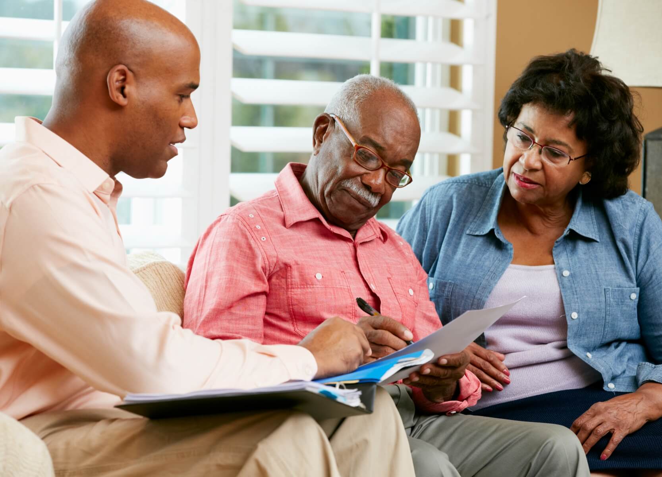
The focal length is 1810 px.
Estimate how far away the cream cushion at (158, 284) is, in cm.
290.2
